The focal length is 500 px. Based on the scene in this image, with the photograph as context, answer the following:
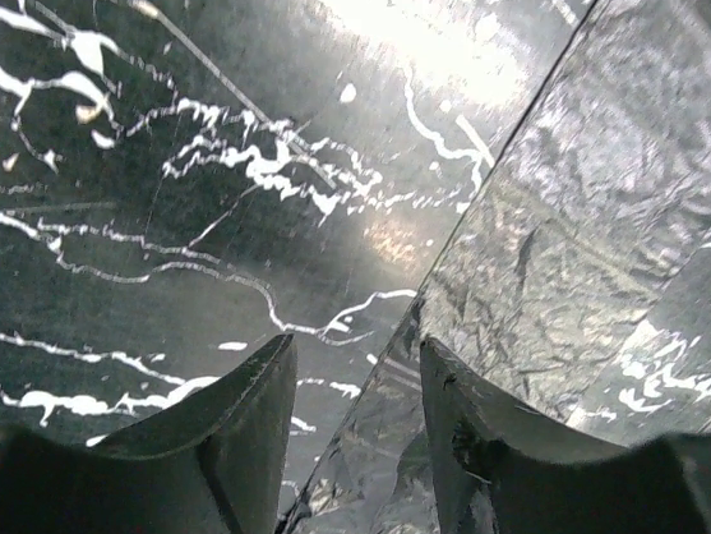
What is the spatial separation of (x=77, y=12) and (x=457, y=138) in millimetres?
119

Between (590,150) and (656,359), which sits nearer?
(590,150)

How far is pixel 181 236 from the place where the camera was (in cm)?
16.9

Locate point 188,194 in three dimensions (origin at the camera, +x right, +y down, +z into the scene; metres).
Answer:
(-0.054, -0.023, 0.163)

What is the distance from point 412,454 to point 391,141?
0.158 metres

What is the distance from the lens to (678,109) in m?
0.190

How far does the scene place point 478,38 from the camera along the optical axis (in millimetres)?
161

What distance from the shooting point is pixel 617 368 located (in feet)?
0.832

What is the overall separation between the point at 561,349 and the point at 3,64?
238 millimetres

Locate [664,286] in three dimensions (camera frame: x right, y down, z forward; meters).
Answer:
(0.148, 0.009, 0.233)

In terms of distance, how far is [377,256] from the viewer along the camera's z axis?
0.190 m

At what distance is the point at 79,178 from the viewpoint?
15.3 cm

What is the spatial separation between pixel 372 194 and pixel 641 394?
0.202 m

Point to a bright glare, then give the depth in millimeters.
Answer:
(425,26), 156 millimeters

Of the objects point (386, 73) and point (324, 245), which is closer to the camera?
point (386, 73)

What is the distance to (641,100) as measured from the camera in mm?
185

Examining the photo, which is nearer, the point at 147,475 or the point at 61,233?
the point at 147,475

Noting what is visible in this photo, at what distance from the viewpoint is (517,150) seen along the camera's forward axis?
0.599 ft
